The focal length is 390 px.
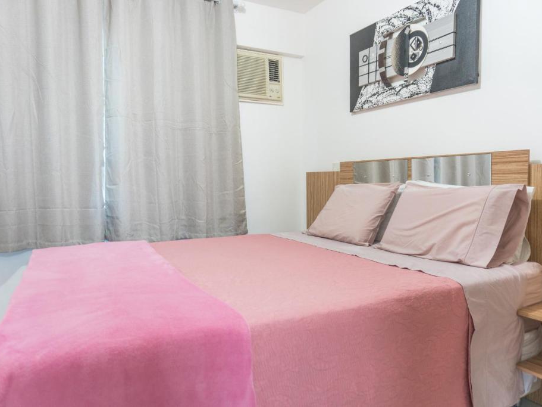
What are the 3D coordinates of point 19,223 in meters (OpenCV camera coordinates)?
(-1.52, 0.12, 2.38)

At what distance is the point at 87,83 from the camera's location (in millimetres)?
2521

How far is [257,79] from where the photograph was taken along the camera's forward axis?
3240 mm

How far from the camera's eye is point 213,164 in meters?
2.95

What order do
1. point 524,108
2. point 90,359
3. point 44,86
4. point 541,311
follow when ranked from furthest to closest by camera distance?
point 44,86 → point 524,108 → point 541,311 → point 90,359

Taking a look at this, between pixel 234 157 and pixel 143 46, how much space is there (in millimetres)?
991

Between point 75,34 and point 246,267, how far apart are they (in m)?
1.97

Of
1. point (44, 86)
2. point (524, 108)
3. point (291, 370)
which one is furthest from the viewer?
point (44, 86)

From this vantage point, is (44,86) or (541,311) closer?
(541,311)

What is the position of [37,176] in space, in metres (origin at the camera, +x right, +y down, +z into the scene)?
(-1.44, -0.16, 2.42)

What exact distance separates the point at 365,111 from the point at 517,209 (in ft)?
4.49

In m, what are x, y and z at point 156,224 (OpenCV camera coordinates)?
(-0.79, 0.15, 2.73)

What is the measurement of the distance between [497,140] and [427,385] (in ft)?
4.32

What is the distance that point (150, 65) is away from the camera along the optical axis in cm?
273

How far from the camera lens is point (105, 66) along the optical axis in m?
2.64

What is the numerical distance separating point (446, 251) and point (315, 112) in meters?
1.94

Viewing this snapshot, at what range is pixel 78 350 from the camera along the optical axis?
803mm

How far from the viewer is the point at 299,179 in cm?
351

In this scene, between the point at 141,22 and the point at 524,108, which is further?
the point at 141,22

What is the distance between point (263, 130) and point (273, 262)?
1810 millimetres

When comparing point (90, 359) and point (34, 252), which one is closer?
point (90, 359)

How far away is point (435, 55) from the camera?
2201 millimetres

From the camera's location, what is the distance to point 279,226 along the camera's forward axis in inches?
135
